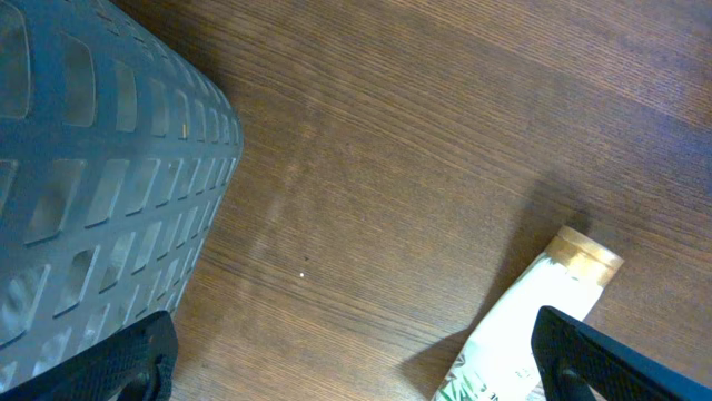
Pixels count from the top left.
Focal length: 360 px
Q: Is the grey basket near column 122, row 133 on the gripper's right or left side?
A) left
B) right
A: A) left
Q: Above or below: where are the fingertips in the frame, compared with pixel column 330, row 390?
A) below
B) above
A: B) above
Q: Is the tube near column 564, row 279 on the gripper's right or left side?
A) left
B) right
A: B) right
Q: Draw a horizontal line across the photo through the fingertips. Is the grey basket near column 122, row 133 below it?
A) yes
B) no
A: B) no
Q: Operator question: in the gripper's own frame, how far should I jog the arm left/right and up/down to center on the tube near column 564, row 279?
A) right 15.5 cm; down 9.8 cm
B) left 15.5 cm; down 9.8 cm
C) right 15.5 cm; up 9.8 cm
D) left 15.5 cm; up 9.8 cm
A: A) right 15.5 cm; down 9.8 cm
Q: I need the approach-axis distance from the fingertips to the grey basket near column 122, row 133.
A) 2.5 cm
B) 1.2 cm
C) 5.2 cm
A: C) 5.2 cm
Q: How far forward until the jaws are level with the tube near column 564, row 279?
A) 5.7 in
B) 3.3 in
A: A) 5.7 in
